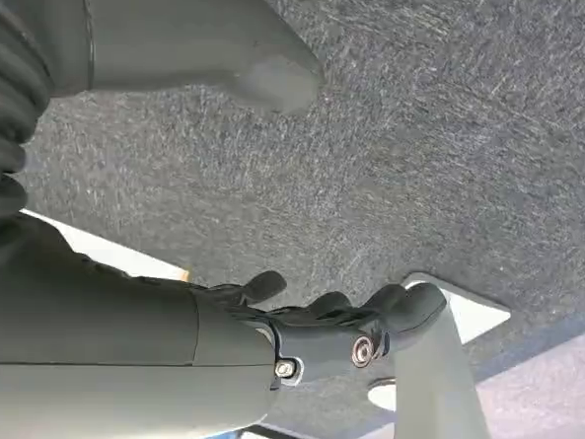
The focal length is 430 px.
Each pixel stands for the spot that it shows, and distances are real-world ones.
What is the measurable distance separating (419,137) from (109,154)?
0.770 metres

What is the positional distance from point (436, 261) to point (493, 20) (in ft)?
2.054

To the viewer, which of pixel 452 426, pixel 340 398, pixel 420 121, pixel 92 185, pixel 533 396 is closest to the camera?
pixel 420 121

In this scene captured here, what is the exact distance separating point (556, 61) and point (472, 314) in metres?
0.761

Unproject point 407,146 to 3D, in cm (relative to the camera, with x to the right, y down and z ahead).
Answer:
(23.5, -14.8, 85.1)

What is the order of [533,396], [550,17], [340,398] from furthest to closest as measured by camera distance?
[340,398] → [533,396] → [550,17]

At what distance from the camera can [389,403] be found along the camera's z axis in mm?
1874

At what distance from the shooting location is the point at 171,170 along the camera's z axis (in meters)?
1.104

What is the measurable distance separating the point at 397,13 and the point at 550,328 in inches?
39.39

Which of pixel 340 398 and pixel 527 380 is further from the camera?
pixel 340 398

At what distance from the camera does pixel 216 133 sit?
96.8 centimetres

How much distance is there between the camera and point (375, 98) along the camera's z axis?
794mm

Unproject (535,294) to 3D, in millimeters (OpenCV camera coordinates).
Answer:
(644, 199, 1078)

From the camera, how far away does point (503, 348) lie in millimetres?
1316

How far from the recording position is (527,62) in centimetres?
66.6

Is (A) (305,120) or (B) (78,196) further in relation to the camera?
(B) (78,196)

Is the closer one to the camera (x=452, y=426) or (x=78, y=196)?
(x=452, y=426)

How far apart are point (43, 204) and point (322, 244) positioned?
2.894 feet

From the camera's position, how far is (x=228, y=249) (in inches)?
51.31

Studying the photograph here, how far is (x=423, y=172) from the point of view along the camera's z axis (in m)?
0.887

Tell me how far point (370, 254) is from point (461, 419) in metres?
0.467

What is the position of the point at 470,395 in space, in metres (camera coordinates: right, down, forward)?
(0.460, 0.456, 1.065)

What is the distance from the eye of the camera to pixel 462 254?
1040 millimetres
